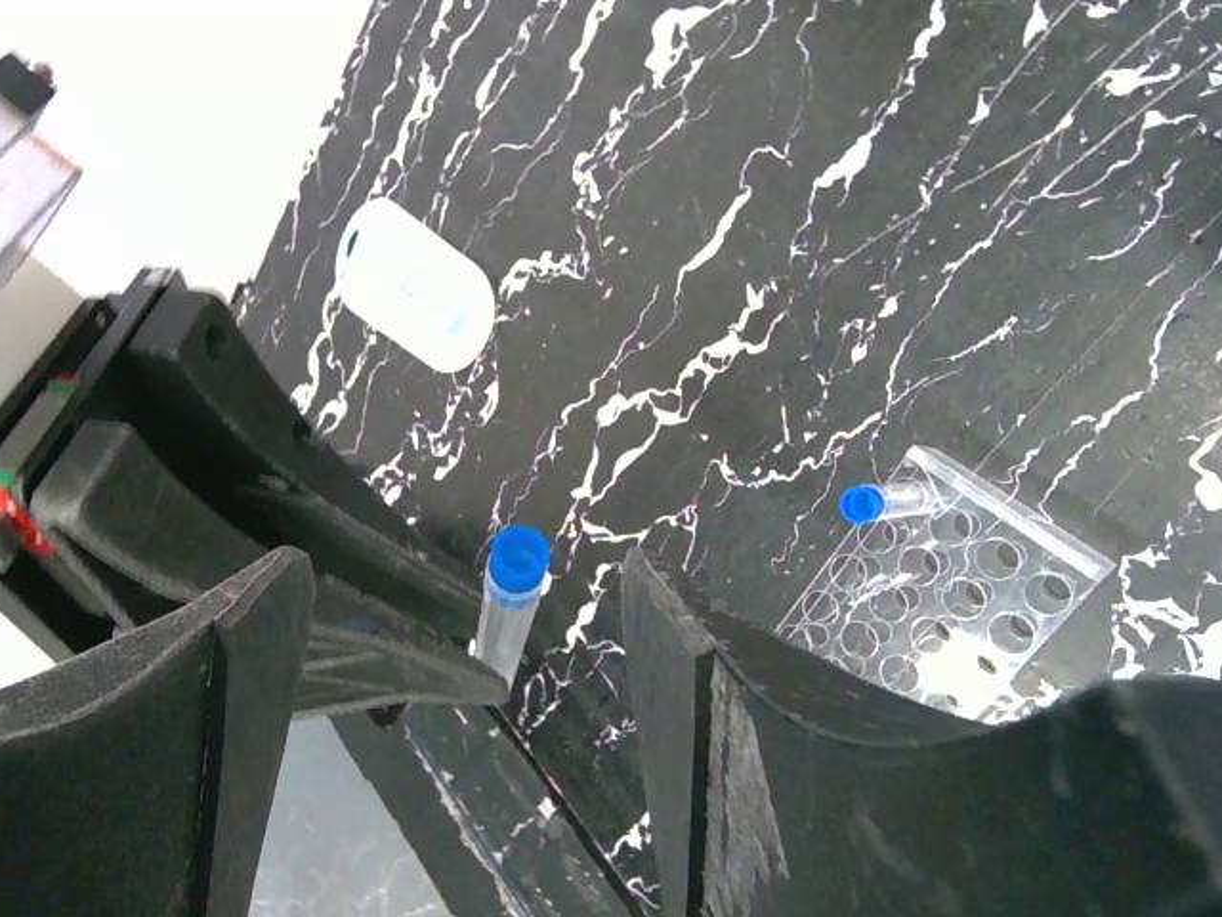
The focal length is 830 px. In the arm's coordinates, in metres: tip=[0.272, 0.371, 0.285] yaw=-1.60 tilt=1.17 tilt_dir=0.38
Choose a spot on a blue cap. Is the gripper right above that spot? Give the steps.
Blue cap: at (518, 562)
Where the gripper would land: (909, 568)
Gap right in the picture ≈ -0.011 m
Gap up in the picture ≈ 0.001 m
Picture right, in the arm's axes = (cos(yaw), sin(yaw)) = (cos(-1.60), sin(-1.60)) = (-0.029, -1.000)
Picture up, in the arm's axes = (-sin(yaw), cos(yaw)) = (1.000, -0.029)
Move = gap right × picture right + gap up × picture up = -0.011 × (-0.029, -1.000) + 0.001 × (1.000, -0.029) = (0.001, 0.011) m
New position = tip + move = (0.272, 0.371) + (0.001, 0.011) = (0.273, 0.382) m
Distance to move = √(0.001² + 0.011²) = 0.011 m
Lined up (within 0.02 m)? 0.011 < 0.02, so yes
